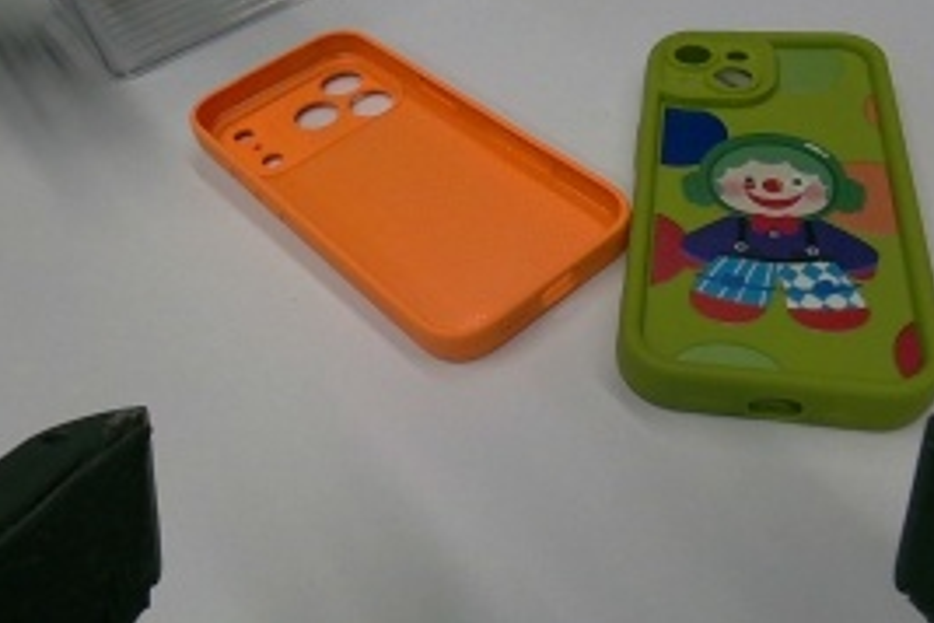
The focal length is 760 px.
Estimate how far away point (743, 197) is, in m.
0.21
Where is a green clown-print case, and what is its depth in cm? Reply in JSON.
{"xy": [781, 330], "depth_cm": 18.5}
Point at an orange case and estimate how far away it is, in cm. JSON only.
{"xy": [463, 225], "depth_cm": 23.4}
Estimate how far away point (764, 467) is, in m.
0.17
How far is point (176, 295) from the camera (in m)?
0.24
